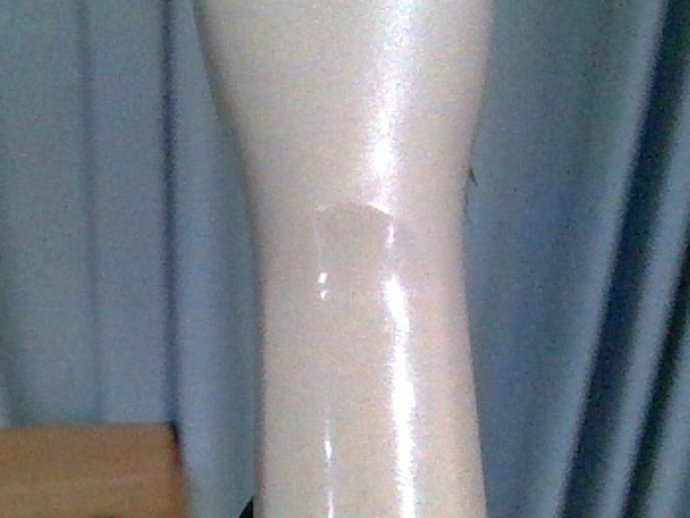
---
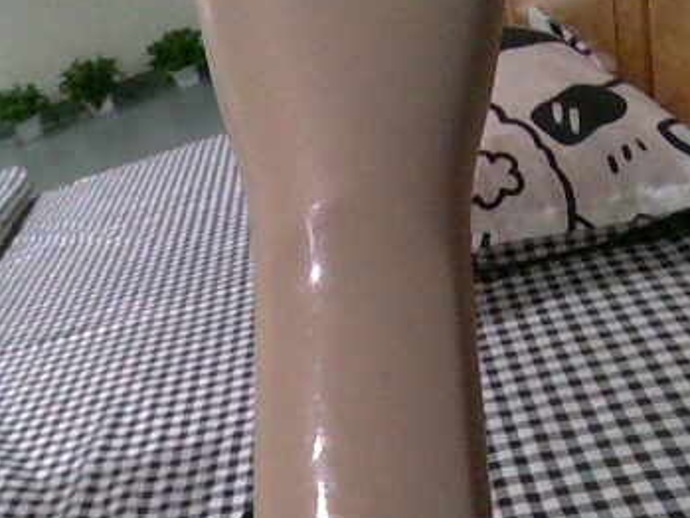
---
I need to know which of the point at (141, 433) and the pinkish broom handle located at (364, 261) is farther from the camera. point at (141, 433)
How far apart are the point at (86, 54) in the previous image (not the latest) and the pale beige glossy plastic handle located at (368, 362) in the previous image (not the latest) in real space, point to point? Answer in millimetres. 608
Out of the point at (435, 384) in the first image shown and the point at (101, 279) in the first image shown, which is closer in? point at (435, 384) in the first image shown
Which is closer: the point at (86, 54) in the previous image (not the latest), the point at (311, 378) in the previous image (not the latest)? point at (311, 378) in the previous image (not the latest)
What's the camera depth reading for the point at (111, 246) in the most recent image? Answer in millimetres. 1288
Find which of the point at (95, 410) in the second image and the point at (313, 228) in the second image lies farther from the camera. point at (95, 410) in the second image
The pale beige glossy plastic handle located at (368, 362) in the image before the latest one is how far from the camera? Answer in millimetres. 76
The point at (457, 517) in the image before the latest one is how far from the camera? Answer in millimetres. 72
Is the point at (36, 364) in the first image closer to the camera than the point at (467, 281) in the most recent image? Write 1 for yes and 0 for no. 0
